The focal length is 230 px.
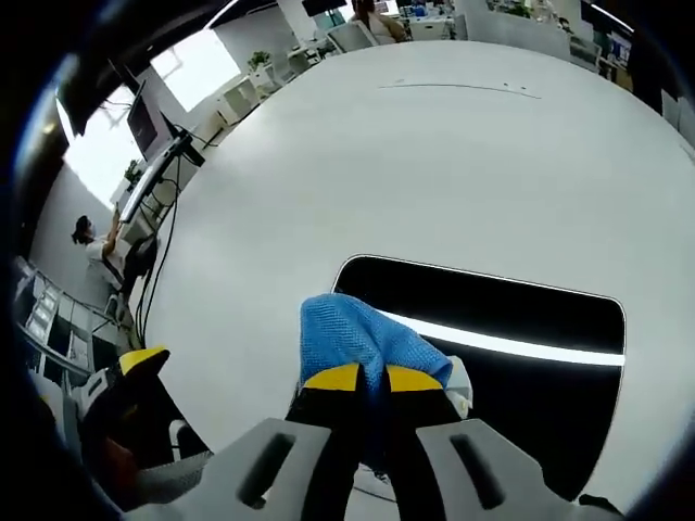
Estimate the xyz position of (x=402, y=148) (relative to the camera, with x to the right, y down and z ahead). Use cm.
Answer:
(4.9, -13.0, 23.2)

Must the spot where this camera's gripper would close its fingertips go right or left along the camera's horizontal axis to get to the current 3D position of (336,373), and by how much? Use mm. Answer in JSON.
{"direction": "left", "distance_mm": 22}

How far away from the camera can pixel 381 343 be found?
0.11 metres

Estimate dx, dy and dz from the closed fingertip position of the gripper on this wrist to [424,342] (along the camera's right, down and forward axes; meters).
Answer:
(0.022, -0.015, -0.019)

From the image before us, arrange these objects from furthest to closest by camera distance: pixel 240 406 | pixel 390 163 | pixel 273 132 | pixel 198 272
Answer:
pixel 273 132 → pixel 198 272 → pixel 390 163 → pixel 240 406

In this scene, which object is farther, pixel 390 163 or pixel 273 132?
pixel 273 132

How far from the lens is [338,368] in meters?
0.10

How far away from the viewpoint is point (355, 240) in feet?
0.62

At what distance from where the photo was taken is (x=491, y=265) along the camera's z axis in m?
0.14

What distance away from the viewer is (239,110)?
3.11 m

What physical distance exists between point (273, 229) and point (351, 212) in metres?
0.09

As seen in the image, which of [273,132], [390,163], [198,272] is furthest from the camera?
[273,132]

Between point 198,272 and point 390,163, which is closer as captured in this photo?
point 390,163

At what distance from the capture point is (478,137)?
0.686 ft

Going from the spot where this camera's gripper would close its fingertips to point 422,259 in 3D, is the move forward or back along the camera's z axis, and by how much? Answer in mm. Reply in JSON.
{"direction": "forward", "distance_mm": 34}

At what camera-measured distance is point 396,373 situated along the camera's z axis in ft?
0.31

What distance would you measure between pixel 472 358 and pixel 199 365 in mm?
254

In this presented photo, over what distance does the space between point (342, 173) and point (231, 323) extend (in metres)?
0.20

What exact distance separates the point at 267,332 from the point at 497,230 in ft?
0.67

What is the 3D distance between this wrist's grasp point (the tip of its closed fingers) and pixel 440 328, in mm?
43

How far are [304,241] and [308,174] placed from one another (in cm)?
10.3

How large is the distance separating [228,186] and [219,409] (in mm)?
340

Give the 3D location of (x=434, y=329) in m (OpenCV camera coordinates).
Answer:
(0.048, 0.042, 0.134)

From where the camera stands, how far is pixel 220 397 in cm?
15.8

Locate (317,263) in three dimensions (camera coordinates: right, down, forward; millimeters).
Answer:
(-35, 0, 192)

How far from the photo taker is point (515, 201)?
0.523 ft
